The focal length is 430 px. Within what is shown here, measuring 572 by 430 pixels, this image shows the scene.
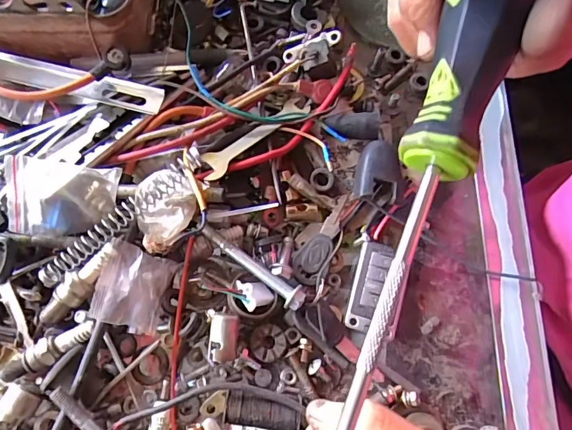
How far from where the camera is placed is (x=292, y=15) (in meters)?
0.338

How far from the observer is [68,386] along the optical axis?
23.3 centimetres

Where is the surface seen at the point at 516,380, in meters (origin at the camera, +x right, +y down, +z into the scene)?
(0.144, 0.104, 0.283)

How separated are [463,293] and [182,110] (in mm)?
224

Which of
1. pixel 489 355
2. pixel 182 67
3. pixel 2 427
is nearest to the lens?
pixel 2 427

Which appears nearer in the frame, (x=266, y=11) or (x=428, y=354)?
(x=428, y=354)

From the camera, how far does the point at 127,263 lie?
25.4 centimetres

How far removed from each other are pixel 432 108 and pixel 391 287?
67 millimetres

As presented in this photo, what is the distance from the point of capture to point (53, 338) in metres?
0.248

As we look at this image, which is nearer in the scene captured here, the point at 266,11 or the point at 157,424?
the point at 157,424

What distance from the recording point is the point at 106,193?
0.261 meters

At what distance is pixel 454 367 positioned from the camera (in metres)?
0.276

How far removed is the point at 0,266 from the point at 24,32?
0.161 m

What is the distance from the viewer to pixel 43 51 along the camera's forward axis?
0.303 meters

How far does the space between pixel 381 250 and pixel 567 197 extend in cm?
13.7

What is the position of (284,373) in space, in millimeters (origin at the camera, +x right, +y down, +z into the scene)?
(-1, 96, 265)

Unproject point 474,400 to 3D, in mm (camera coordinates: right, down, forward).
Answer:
(113, 112, 271)

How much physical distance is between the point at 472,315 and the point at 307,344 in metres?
0.110

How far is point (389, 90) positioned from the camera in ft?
1.121

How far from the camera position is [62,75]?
0.965 ft

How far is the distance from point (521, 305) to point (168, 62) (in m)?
0.297

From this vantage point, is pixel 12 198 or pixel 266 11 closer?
pixel 12 198

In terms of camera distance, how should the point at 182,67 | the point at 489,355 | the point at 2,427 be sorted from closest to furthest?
the point at 2,427
the point at 489,355
the point at 182,67
